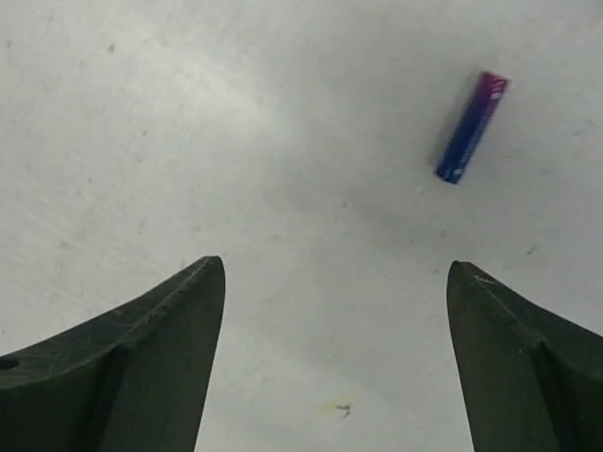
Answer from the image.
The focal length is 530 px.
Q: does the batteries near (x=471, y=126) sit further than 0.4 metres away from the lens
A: No.
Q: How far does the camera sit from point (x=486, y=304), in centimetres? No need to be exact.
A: 11 centimetres.
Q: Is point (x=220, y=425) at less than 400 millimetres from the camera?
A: Yes.
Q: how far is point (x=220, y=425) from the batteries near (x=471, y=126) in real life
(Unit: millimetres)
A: 190 millimetres.
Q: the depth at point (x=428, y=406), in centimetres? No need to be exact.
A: 25 centimetres.
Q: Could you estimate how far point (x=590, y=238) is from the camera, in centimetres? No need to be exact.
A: 21 centimetres.
